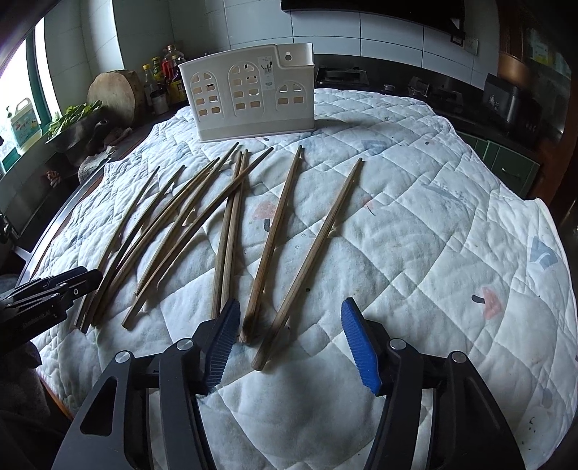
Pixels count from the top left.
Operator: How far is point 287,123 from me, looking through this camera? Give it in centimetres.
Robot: around 29.4 cm
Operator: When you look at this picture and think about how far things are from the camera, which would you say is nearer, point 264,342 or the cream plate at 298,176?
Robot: This photo doesn't show any cream plate.
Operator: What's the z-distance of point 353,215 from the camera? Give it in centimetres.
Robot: around 18.5 cm
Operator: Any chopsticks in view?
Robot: yes
